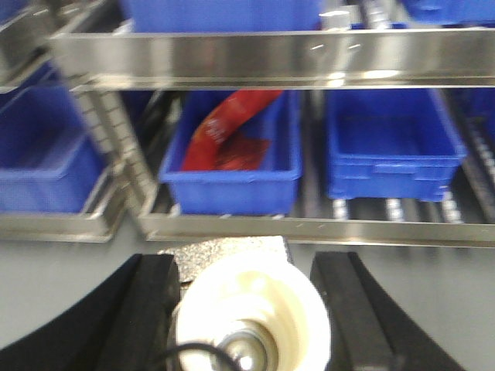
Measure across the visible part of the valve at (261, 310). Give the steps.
Physical size: about 4.0 cm
Opposite edges: (178, 310), (326, 310)
Apparent size = 326 - 178 = 148 px
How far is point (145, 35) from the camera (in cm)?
72.2
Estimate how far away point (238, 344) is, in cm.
8.8
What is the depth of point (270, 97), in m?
0.995
